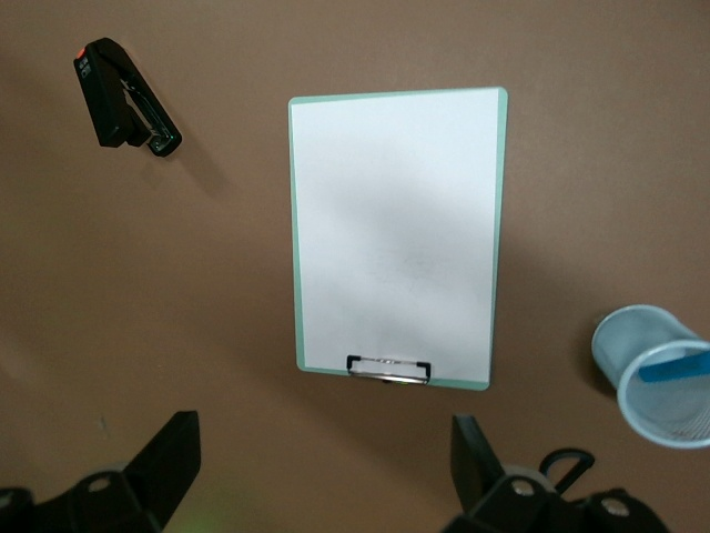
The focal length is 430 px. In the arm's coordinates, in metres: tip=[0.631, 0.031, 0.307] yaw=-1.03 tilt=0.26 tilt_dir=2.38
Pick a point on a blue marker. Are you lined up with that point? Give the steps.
Blue marker: pixel (659, 372)
Going straight down, the gripper lands at: (417, 272)
Offset right in the picture ≈ 0.215 m
Offset up in the picture ≈ -0.070 m
Picture right, in the arm's axes = (cos(yaw), sin(yaw)) = (cos(-1.03), sin(-1.03)) = (0.515, -0.857)
Picture up, in the arm's axes = (-sin(yaw), cos(yaw)) = (0.857, 0.515)
Move = offset right × picture right + offset up × picture up = 0.215 × (0.515, -0.857) + (-0.070) × (0.857, 0.515) = (0.051, -0.220) m
Goal = tip + move = (0.631, 0.031) + (0.051, -0.220) = (0.682, -0.189) m
Length of the move = √(0.051² + (-0.220)²) = 0.226 m
Lined up (within 0.02 m)? 0.226 ≥ 0.02, so no
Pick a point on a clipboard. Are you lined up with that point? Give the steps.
Clipboard: pixel (397, 171)
Going straight down, the gripper lands at: (417, 272)
Offset right in the picture ≈ -0.021 m
Offset up in the picture ≈ 0.105 m
Picture right, in the arm's axes = (cos(yaw), sin(yaw)) = (cos(-1.03), sin(-1.03)) = (0.515, -0.857)
Picture up, in the arm's axes = (-sin(yaw), cos(yaw)) = (0.857, 0.515)
Move = offset right × picture right + offset up × picture up = -0.021 × (0.515, -0.857) + 0.105 × (0.857, 0.515) = (0.079, 0.072) m
Goal = tip + move = (0.631, 0.031) + (0.079, 0.072) = (0.710, 0.103) m
Length of the move = √(0.079² + 0.072²) = 0.107 m
Lined up (within 0.02 m)? 0.107 ≥ 0.02, so no
